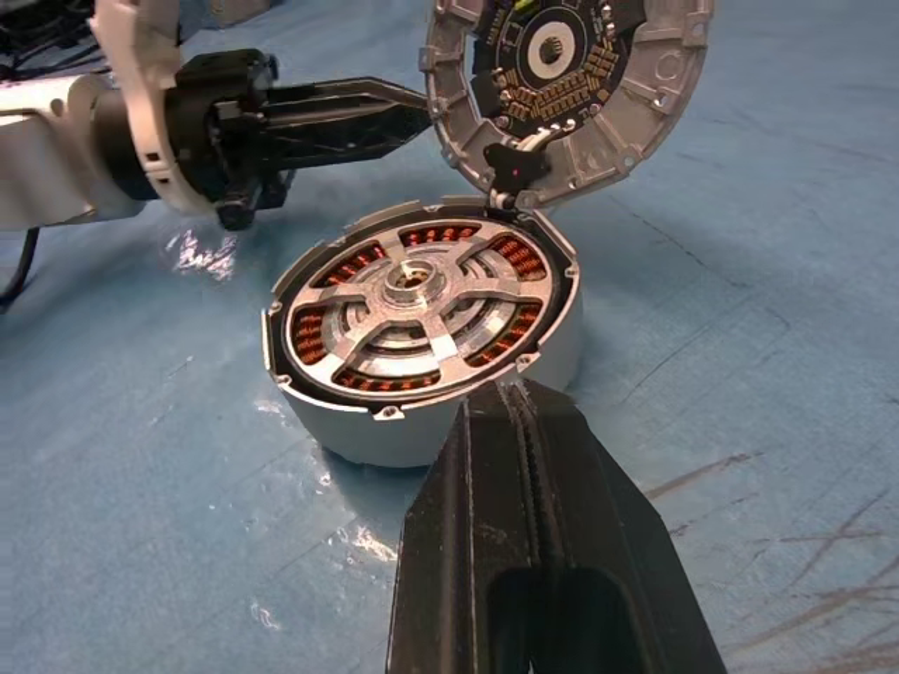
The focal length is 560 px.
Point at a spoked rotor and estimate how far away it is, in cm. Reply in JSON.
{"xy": [417, 318], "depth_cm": 16.0}
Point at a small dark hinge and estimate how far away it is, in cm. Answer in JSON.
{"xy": [512, 166], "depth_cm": 17.5}
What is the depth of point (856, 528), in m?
0.12
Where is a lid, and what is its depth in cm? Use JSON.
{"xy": [571, 87], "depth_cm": 16.3}
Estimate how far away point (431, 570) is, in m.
0.06
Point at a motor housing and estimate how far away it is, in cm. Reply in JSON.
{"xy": [420, 421], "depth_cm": 13.3}
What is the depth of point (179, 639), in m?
0.14
